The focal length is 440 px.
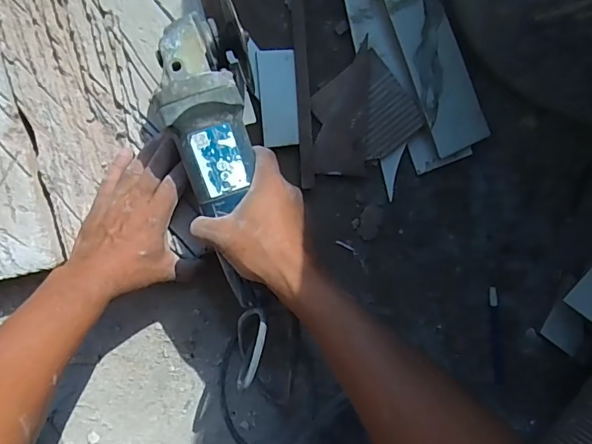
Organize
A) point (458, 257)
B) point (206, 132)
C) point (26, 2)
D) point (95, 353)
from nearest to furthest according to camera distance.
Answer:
1. point (206, 132)
2. point (26, 2)
3. point (95, 353)
4. point (458, 257)

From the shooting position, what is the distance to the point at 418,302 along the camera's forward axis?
0.57 meters

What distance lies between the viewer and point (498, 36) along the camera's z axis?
17.15 inches

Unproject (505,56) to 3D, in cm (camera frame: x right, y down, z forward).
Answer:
(21.5, -17.0, 45.5)

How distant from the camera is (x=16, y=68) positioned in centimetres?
43.0

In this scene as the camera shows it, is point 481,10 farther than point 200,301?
No

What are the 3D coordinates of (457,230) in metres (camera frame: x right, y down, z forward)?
(0.207, 0.011, 0.570)

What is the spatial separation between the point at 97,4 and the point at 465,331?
1.825 feet

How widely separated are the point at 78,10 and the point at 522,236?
0.58 meters

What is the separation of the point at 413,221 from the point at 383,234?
1.63 inches

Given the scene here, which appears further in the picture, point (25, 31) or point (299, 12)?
point (299, 12)

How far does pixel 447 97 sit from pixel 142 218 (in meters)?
0.37

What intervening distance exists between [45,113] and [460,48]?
45.9cm

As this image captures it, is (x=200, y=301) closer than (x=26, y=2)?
No

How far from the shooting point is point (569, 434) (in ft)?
1.79

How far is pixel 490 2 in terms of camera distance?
412mm

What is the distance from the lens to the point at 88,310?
14.17 inches

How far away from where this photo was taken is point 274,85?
52.1 cm

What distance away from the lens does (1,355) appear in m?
0.30

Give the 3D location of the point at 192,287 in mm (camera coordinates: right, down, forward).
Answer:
(-123, 78, 527)

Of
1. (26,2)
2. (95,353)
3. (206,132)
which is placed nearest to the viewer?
(206,132)

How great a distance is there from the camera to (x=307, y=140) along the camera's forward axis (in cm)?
52.7

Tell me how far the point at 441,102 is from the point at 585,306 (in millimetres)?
296
